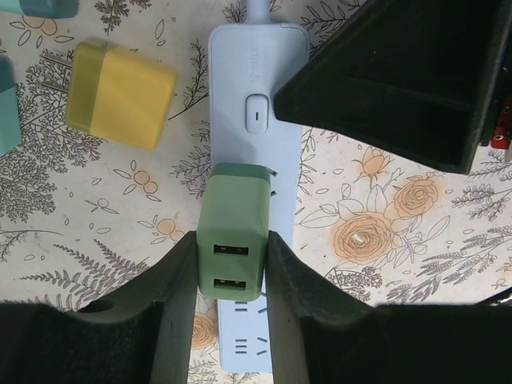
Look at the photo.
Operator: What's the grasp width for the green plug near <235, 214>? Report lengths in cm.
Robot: 2.5 cm
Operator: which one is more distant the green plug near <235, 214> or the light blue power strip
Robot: The light blue power strip
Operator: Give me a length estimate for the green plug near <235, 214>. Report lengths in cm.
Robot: 5.7 cm
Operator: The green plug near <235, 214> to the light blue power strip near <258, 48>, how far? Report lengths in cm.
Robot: 7.3 cm
